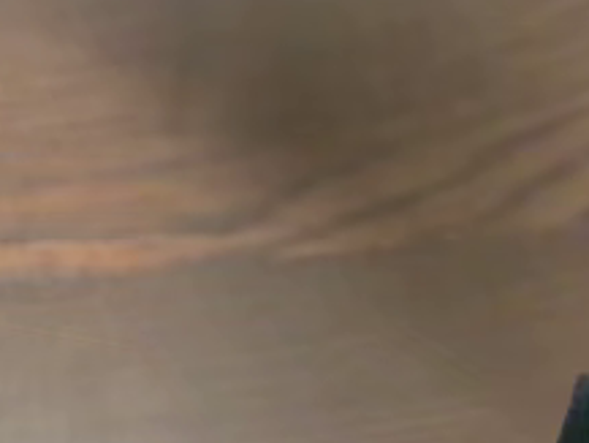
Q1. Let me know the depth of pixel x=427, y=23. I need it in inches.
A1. Close to 17.7 inches.

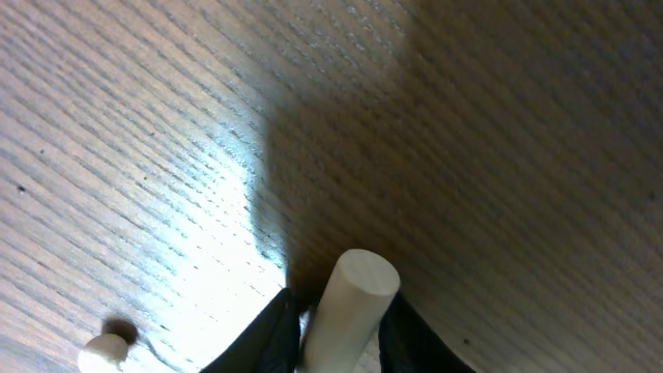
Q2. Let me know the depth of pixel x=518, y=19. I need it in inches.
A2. Close to 2.8 inches.

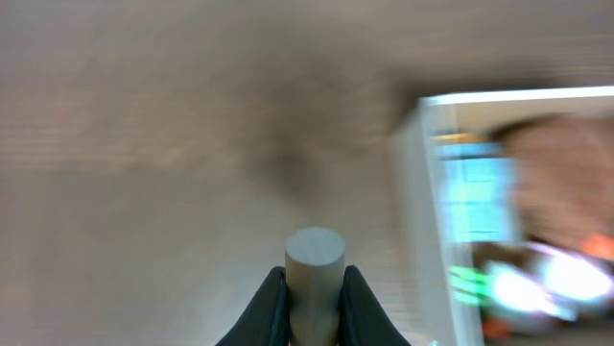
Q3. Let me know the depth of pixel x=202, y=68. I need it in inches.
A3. Close to 13.1 inches.

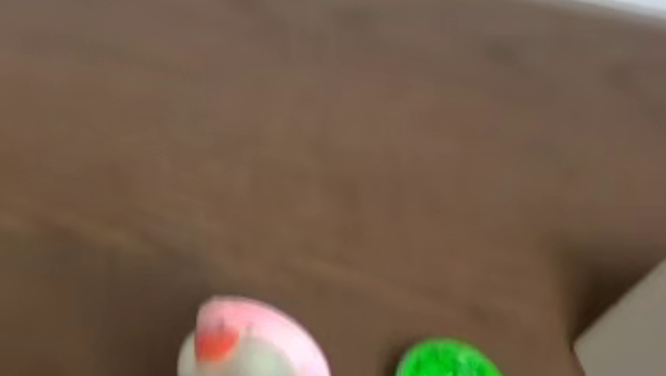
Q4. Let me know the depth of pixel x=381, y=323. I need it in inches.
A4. Close to 13.9 inches.

